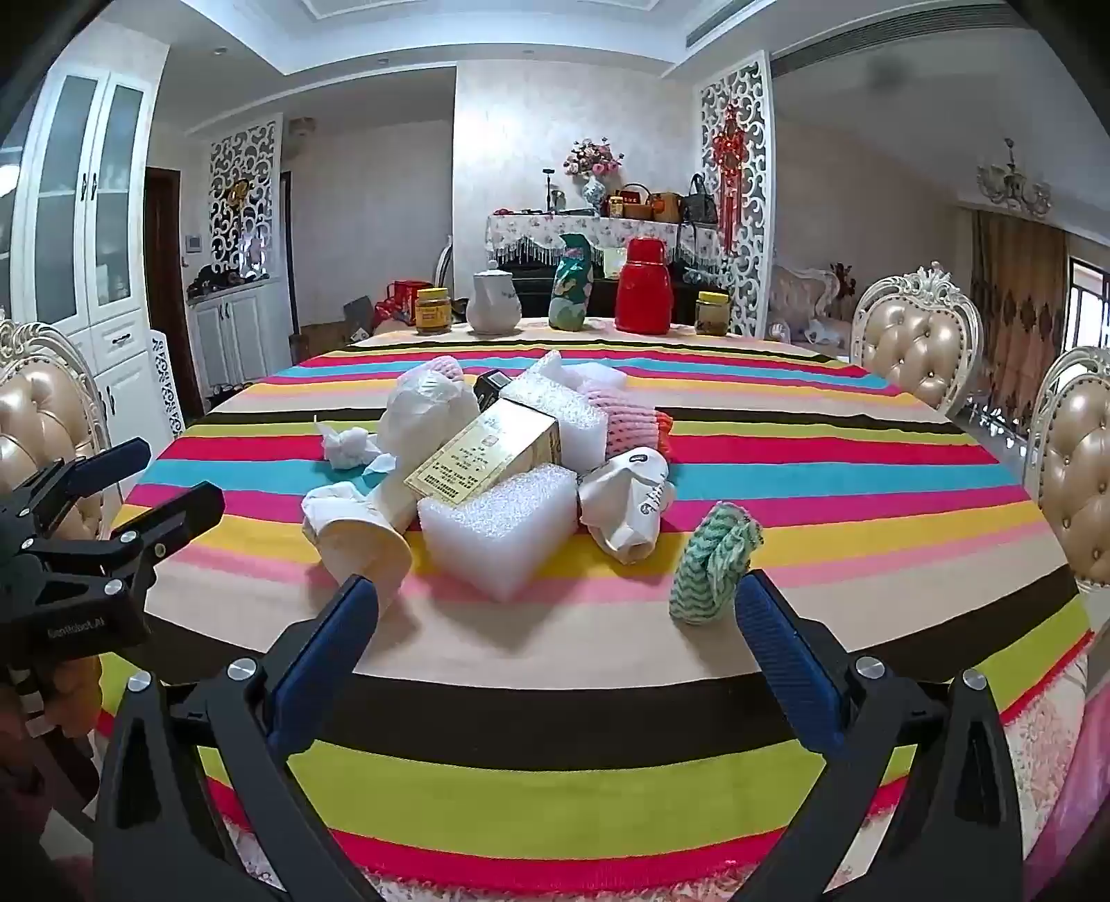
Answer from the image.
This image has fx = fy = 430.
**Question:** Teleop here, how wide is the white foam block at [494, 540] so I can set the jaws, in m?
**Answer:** approximately 0.060 metres

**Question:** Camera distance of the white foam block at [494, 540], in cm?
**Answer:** approximately 21.9 centimetres

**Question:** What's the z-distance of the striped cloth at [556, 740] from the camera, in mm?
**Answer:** approximately 158 millimetres

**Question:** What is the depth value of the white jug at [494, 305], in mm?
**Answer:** approximately 889 millimetres

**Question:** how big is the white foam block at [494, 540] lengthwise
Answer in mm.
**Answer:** approximately 95 millimetres

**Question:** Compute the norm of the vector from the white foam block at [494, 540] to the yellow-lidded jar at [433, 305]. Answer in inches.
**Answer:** approximately 33.8 inches

